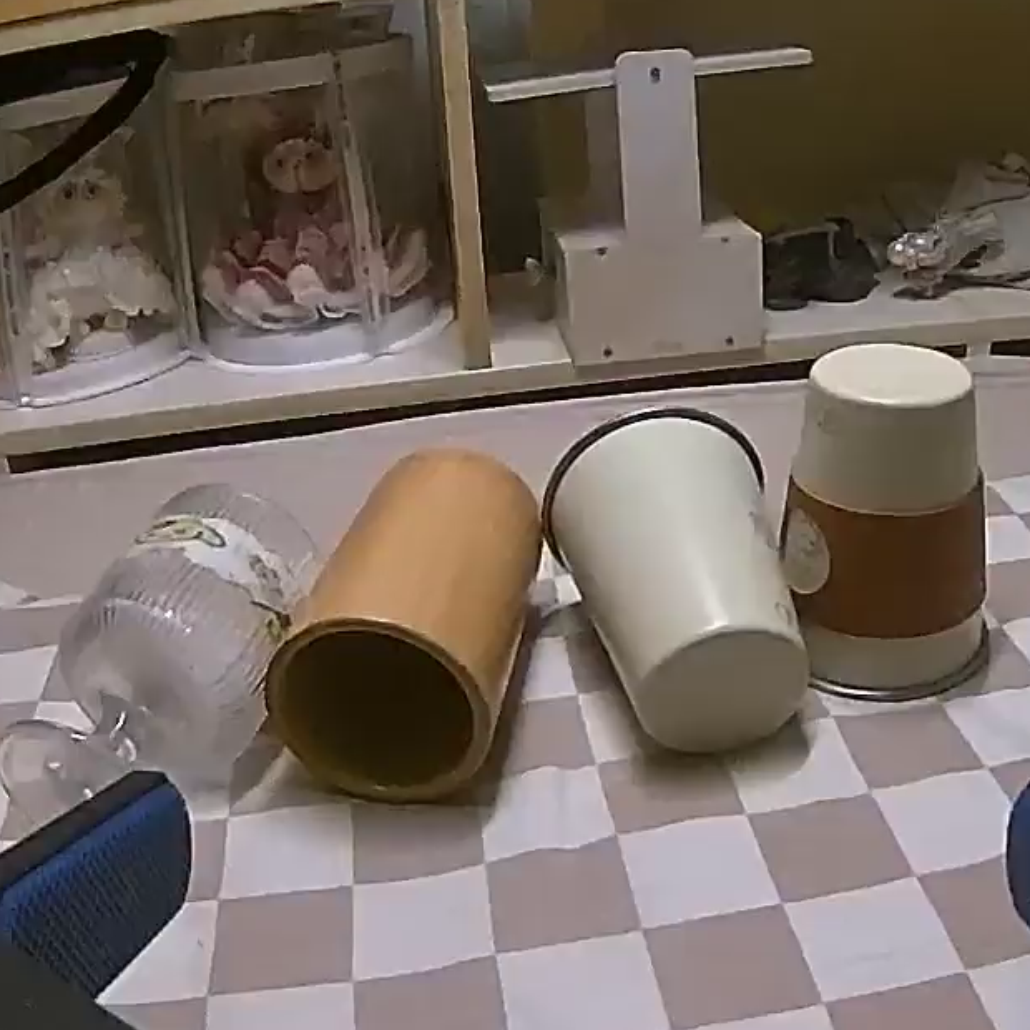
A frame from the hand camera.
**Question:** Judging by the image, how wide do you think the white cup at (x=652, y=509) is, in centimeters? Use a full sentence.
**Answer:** The white cup at (x=652, y=509) has a width of 6.5 centimeters.

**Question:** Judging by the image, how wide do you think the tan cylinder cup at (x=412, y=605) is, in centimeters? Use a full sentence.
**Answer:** The tan cylinder cup at (x=412, y=605) has a width of 6.8 centimeters.

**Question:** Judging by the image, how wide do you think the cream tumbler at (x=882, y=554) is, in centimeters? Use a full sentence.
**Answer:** The cream tumbler at (x=882, y=554) has a width of 6.9 centimeters.

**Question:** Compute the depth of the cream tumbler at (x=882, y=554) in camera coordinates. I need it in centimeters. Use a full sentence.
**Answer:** In this image, the depth of the cream tumbler at (x=882, y=554) is roughly 40.5 centimeters.

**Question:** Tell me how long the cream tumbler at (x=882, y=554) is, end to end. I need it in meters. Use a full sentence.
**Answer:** At full length, the cream tumbler at (x=882, y=554) measures close to 0.122 meters.

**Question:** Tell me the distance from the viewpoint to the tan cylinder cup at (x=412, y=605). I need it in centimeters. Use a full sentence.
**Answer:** Along the camera's viewing axis, the tan cylinder cup at (x=412, y=605) is 37.1 centimeters out.

